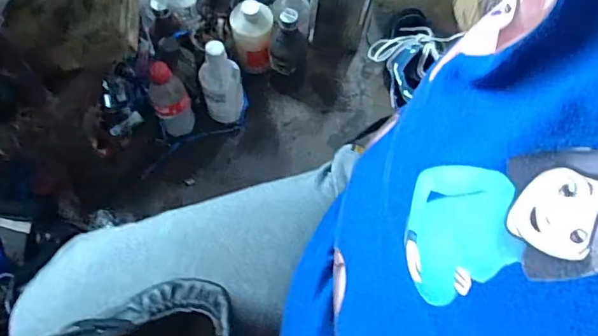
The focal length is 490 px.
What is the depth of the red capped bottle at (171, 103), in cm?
82.0
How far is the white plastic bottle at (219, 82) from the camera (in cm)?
83.3
